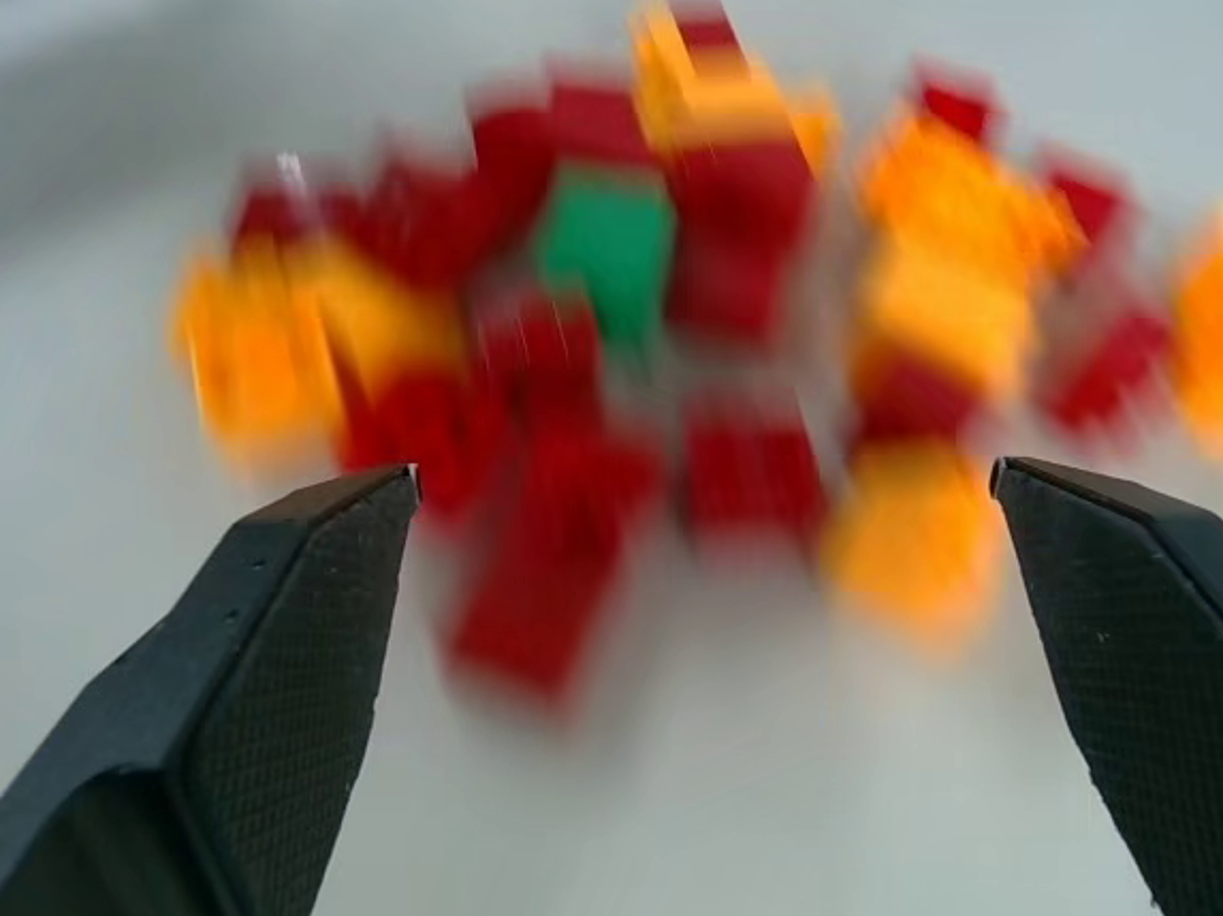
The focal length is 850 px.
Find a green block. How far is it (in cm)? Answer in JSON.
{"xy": [605, 238], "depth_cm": 21.6}
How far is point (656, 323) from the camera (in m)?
0.225
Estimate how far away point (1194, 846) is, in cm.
6.7
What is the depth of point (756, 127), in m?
0.238
